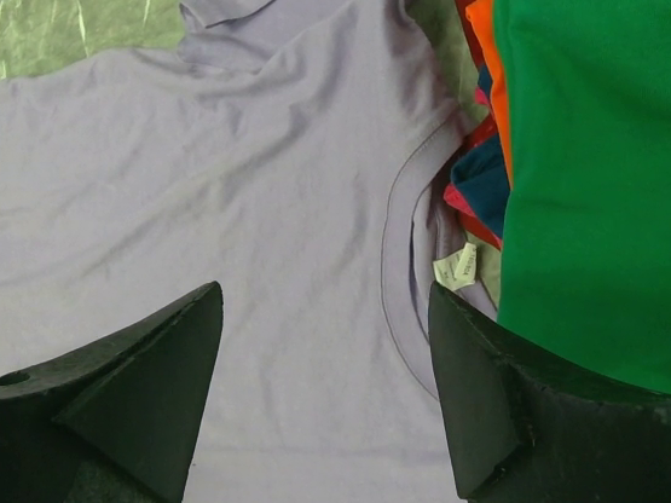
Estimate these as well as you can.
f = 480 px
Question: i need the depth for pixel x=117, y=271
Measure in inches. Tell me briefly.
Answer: Depth: 16 in.

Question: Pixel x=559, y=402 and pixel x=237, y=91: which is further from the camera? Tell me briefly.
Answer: I think pixel x=237, y=91.

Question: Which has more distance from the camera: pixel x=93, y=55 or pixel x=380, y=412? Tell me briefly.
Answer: Pixel x=93, y=55, I'd say.

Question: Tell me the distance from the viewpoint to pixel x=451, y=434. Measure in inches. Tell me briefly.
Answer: It's roughly 5 in from the lens.

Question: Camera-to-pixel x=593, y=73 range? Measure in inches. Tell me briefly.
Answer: 6 in from the camera.

